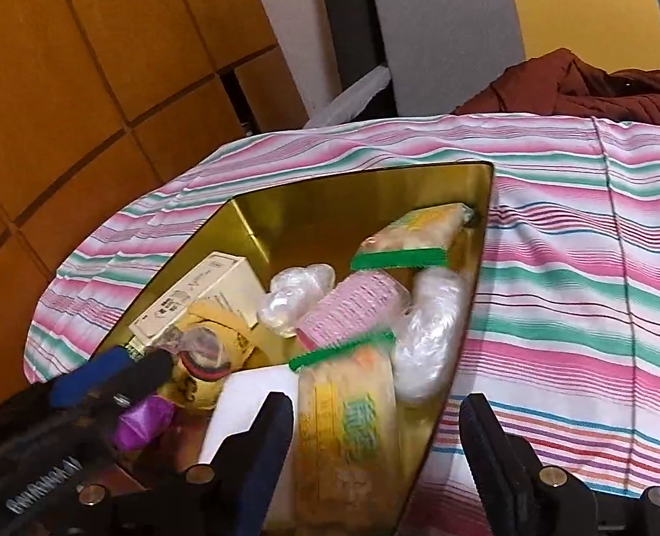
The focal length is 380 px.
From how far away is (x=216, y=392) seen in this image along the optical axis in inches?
8.30

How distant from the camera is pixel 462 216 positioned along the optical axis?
26.3 centimetres

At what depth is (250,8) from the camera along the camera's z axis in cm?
113.5

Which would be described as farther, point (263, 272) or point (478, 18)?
point (478, 18)

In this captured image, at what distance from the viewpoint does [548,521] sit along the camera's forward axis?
54 mm

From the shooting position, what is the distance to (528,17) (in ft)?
2.235

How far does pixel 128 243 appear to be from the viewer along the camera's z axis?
1.919 feet

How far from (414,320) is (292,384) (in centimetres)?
7.3

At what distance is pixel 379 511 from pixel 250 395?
100 millimetres

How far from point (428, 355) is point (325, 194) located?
210 mm

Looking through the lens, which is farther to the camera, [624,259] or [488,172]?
[488,172]

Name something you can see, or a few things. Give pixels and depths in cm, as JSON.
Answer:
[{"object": "tin", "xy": [352, 182], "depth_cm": 32.2}]

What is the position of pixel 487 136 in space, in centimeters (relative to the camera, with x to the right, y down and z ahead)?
(17.3, -15.4, 39.2)

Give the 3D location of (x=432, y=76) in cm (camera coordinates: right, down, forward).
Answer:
(25.3, -51.0, 89.6)

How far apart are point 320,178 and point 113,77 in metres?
0.788

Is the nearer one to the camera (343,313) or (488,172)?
(343,313)

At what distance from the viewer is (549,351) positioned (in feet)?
0.578

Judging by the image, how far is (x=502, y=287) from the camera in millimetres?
224
